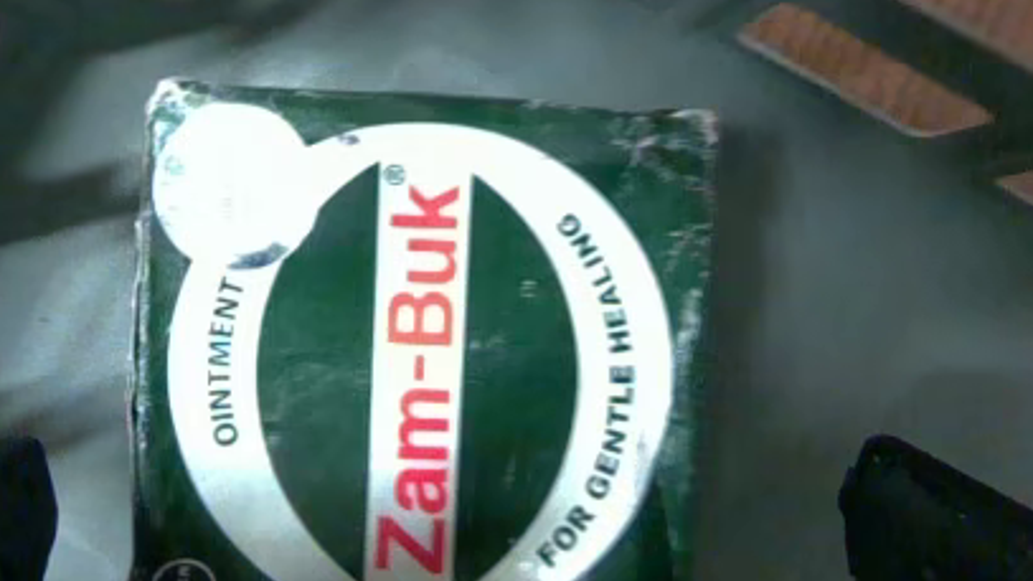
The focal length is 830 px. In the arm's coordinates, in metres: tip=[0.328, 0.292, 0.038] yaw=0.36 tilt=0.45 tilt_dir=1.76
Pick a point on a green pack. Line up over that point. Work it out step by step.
Green pack: pixel (425, 282)
Spot straight below the gripper: (431, 488)
Offset right in the picture ≈ -0.001 m
Offset up in the picture ≈ 0.024 m
Picture right, in the arm's axes = (cos(yaw), sin(yaw)) = (cos(0.36), sin(0.36)) = (0.936, 0.352)
Picture up, in the arm's axes = (-sin(yaw), cos(yaw)) = (-0.352, 0.936)
Move = offset right × picture right + offset up × picture up = -0.001 × (0.936, 0.352) + 0.024 × (-0.352, 0.936) = (-0.009, 0.022) m
Goal = tip + move = (0.328, 0.292) + (-0.009, 0.022) = (0.319, 0.314) m
Distance to move = √((-0.009)² + 0.022²) = 0.024 m
Lined up to begin with (within 0.02 m)? 0.024 ≥ 0.02, so no
